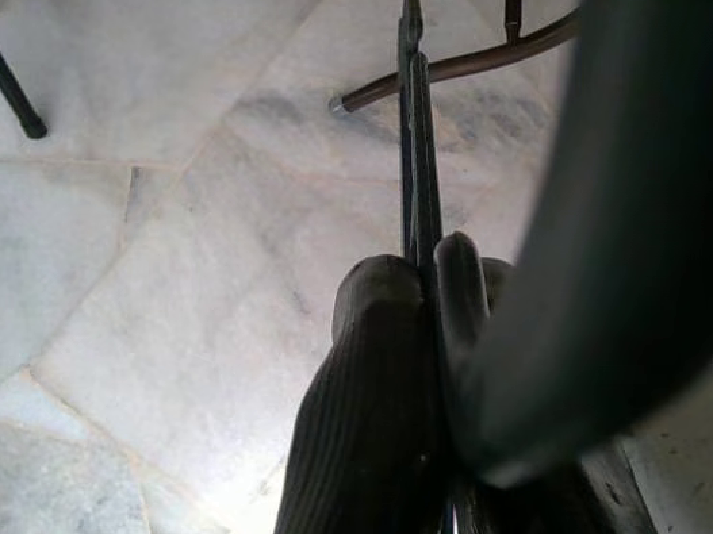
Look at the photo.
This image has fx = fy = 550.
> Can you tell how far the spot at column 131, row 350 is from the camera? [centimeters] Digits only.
67.3
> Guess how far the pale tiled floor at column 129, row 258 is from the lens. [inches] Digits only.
26.7
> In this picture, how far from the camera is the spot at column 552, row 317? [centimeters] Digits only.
7.7
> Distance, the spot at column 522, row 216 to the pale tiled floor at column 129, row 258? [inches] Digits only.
18.5
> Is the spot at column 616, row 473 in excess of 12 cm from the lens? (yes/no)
No
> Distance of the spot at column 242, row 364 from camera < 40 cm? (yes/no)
No
